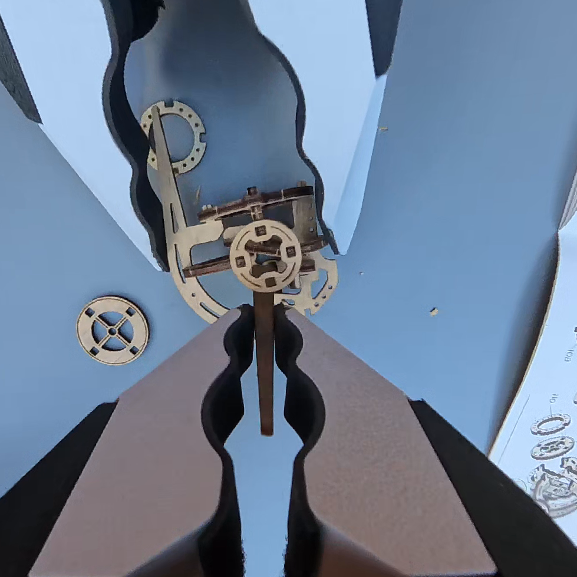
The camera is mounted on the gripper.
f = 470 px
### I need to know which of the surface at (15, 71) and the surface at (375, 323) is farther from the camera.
surface at (375, 323)

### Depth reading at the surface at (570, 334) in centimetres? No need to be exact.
21

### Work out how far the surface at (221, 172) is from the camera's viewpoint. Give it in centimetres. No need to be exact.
19

